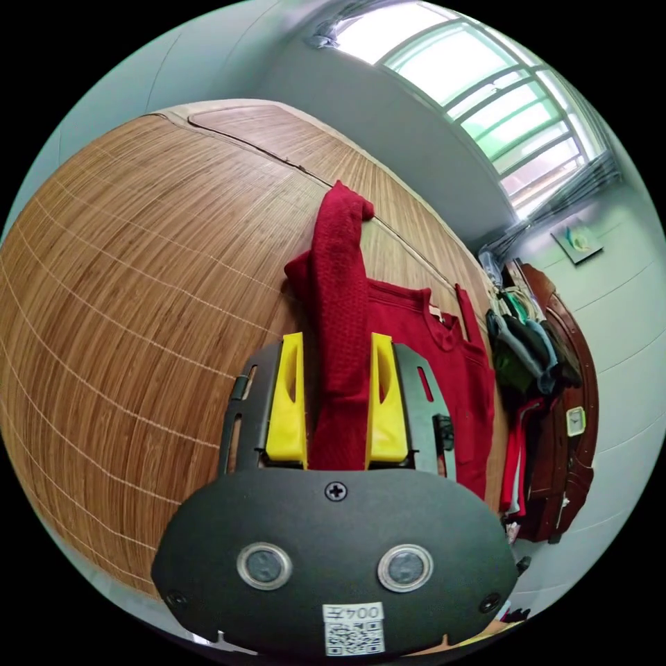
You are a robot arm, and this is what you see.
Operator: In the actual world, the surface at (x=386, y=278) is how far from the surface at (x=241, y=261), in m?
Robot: 0.281 m
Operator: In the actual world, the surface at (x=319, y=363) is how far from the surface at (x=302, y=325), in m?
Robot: 0.049 m
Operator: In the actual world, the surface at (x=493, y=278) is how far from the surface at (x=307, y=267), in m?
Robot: 1.809 m
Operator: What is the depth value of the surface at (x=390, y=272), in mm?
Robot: 401 mm
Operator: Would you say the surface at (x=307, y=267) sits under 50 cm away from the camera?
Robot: Yes
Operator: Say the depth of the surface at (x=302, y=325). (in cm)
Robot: 22.4 cm
